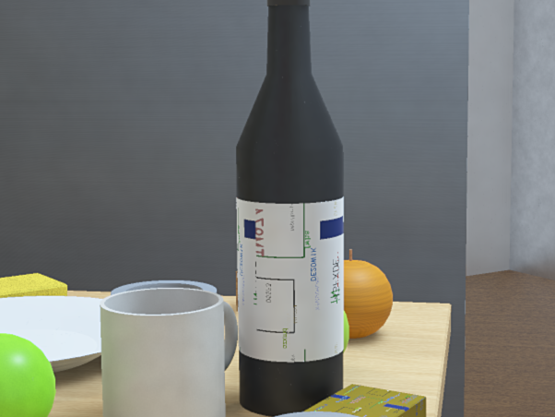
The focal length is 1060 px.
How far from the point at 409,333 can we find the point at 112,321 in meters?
0.349

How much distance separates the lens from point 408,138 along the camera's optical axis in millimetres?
1395

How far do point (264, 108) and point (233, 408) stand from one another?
21.5cm

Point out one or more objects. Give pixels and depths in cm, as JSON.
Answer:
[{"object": "mug", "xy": [165, 362], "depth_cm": 69.5}, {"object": "bottle", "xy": [289, 225], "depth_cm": 72.3}]

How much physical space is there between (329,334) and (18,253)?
0.877m

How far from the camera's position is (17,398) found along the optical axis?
662 millimetres

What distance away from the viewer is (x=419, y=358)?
885 mm

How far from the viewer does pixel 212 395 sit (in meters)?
0.717

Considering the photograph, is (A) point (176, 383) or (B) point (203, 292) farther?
(B) point (203, 292)

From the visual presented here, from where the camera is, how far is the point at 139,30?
1443mm

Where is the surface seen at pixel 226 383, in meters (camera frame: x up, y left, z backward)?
(-0.135, 0.039, -0.822)

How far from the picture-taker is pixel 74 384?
2.700 ft

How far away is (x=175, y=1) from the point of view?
4.686 ft

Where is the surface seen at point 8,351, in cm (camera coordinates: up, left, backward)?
(-9.0, 16.9, -67.3)

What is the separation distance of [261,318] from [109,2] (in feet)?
2.698

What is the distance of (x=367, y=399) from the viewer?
2.355ft
